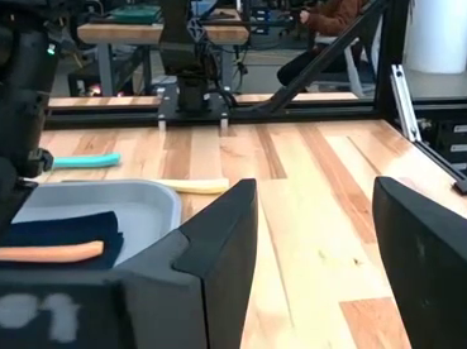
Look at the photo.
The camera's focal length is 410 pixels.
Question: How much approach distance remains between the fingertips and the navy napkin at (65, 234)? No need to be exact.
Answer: That'd be 25 cm.

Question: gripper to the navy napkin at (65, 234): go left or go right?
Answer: Left.

